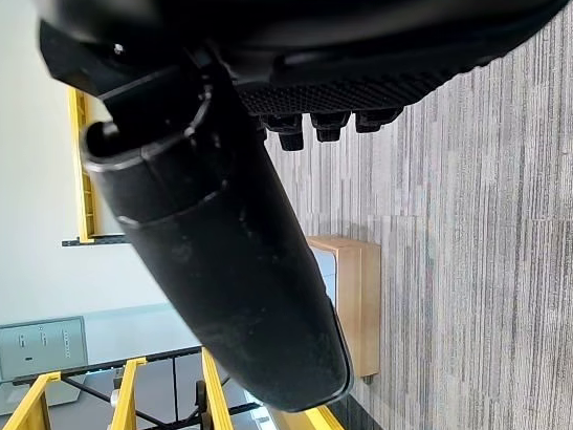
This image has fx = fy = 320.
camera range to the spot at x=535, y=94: 0.644m
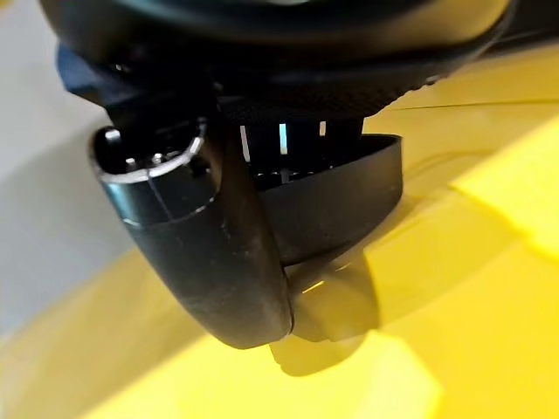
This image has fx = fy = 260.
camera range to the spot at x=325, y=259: 0.128m
